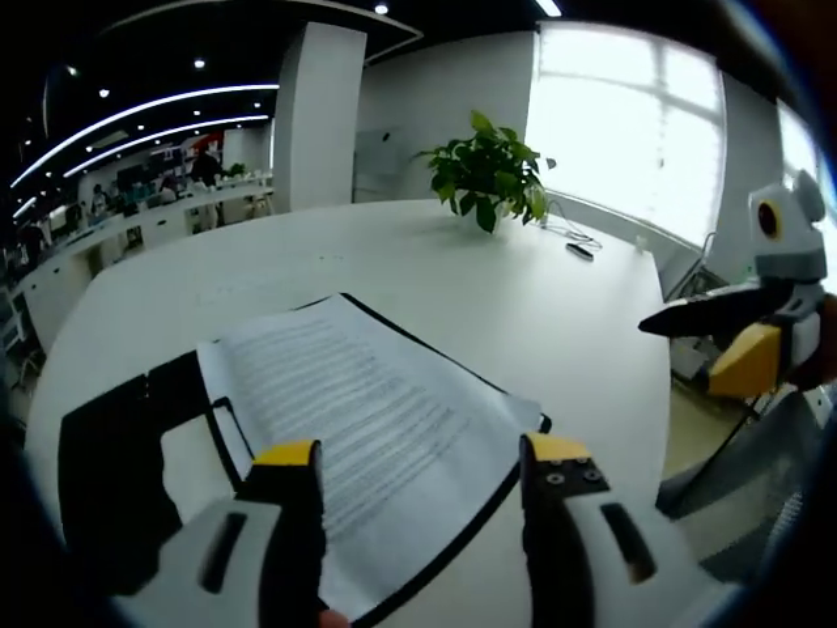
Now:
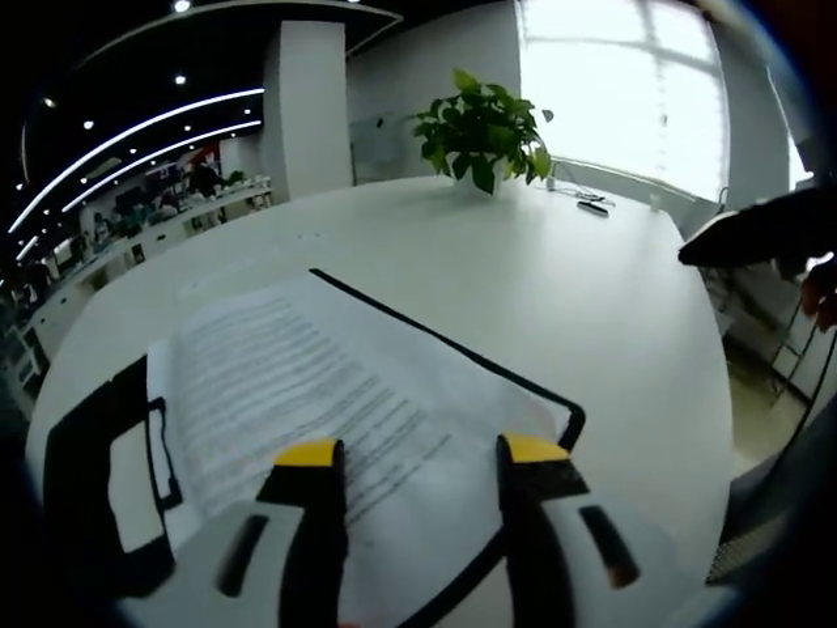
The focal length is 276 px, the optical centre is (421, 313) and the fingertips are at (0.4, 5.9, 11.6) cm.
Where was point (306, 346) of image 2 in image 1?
[353, 362]
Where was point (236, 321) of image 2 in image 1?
[285, 337]
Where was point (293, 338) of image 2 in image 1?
[341, 355]
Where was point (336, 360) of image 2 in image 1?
[377, 375]
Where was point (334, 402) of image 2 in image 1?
[384, 406]
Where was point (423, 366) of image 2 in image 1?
[445, 383]
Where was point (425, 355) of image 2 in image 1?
[445, 376]
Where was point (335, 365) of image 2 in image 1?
[378, 379]
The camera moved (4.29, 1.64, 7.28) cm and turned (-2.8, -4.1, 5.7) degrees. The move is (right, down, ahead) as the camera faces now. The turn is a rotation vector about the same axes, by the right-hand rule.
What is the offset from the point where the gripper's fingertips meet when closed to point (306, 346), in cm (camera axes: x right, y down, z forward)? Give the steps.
Match in image 1: (353, 362)
Lens distortion: too large to triangulate
Depth by eye ≈ 18.7 cm
Right of the camera ≈ -8.3 cm
Down from the camera ≈ 2.4 cm
From the fingertips = (right, down, depth) − fingertips = (-8.3, 2.4, 18.7) − (0.4, 5.9, 11.6) = (-8.7, -3.5, 7.1) cm
Is that point where the fingertips would close? no
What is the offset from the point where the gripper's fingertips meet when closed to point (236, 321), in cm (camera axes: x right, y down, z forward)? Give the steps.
Match in image 1: (285, 337)
Lens distortion: too large to triangulate
Depth by eye ≈ 21.5 cm
Right of the camera ≈ -17.3 cm
Down from the camera ≈ 0.7 cm
From the fingertips = (right, down, depth) − fingertips = (-17.3, 0.7, 21.5) − (0.4, 5.9, 11.6) = (-17.7, -5.2, 9.9) cm
Is that point where the fingertips would close? no
